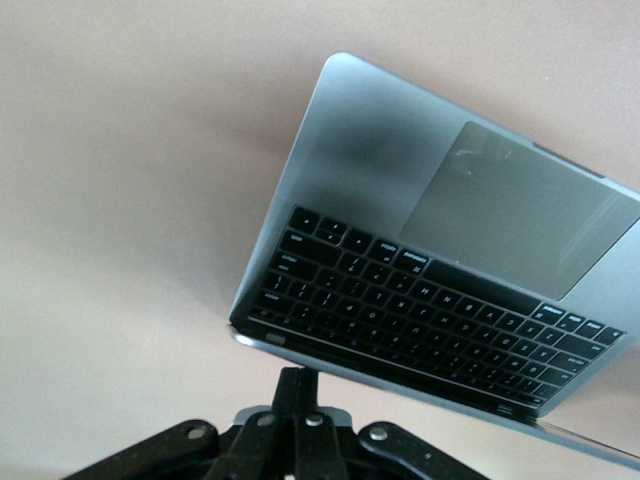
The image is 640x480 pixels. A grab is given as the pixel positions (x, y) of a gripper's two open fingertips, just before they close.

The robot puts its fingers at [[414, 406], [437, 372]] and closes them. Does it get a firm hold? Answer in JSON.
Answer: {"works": true}

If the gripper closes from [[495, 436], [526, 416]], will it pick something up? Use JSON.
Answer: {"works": false, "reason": "off_balance"}

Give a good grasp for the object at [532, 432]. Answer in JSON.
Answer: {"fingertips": [[428, 408], [460, 384]]}

